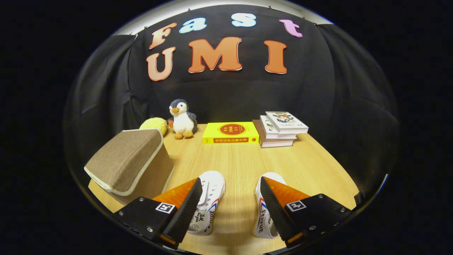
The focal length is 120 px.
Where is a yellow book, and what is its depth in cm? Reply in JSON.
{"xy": [222, 132], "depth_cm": 56.5}
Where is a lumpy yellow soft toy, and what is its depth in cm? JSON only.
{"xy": [154, 122], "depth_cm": 54.3}
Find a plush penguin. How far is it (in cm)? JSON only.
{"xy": [184, 123], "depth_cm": 56.4}
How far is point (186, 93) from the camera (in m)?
0.752
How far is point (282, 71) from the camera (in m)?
0.618
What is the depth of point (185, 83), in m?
0.714
